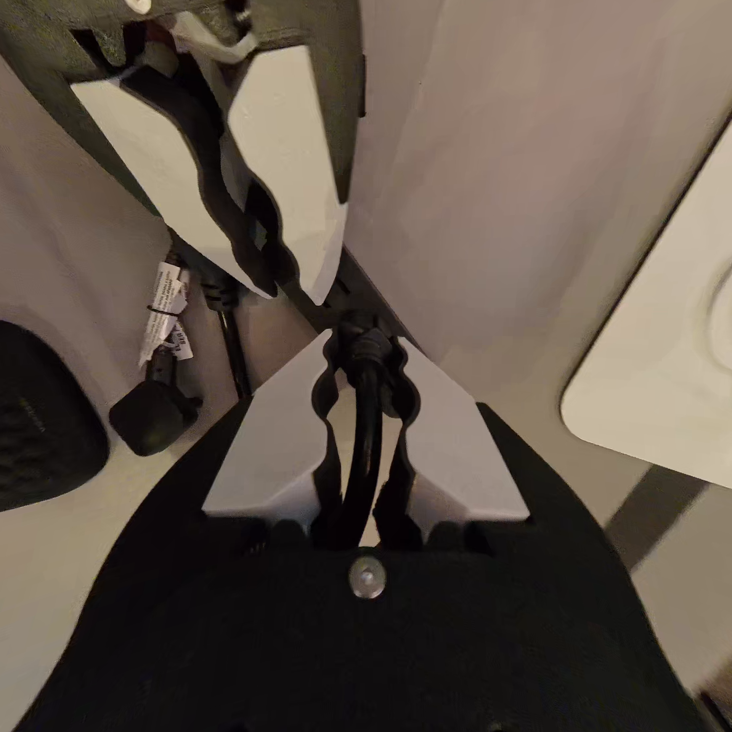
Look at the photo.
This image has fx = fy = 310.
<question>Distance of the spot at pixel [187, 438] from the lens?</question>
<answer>~21.5 centimetres.</answer>
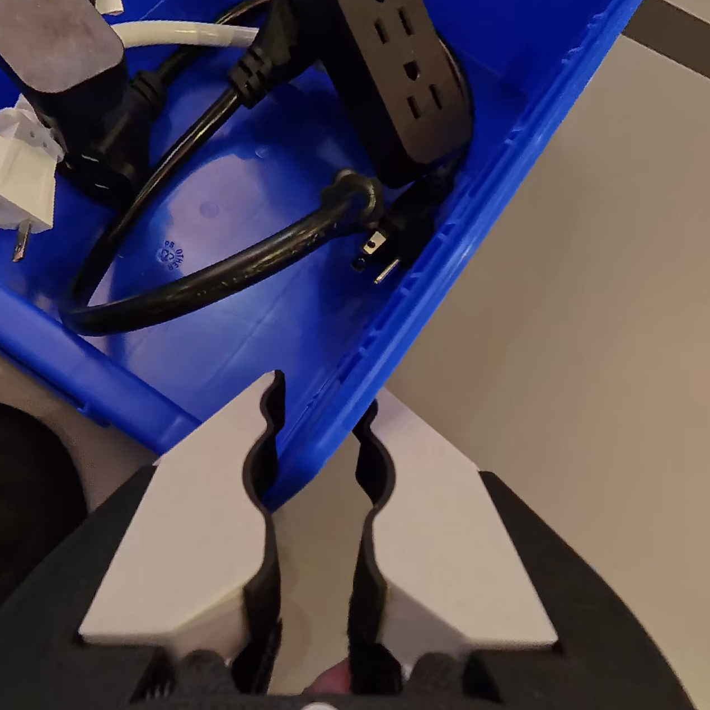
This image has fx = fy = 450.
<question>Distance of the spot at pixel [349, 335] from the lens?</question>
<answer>~21.0 centimetres.</answer>
